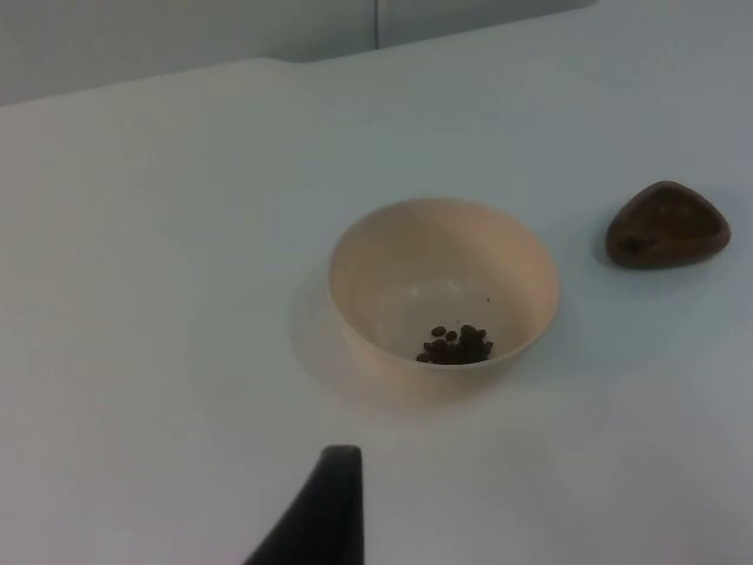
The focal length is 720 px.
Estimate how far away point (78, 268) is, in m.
0.54
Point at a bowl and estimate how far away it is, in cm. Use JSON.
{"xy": [388, 271], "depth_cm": 50.7}
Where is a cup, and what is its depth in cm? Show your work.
Position in the image: (667, 225)
Edge pixels: (606, 233), (722, 216)
Size in pixels = sqrt((722 - 606)**2 + (233 - 216)**2) = 117 px
Real size ~ 9.2 cm
Distance = focal length * real size / size in pixels = 720 * 9.2 / 117 = 56.6 cm
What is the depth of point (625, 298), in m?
0.53
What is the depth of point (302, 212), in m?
0.58
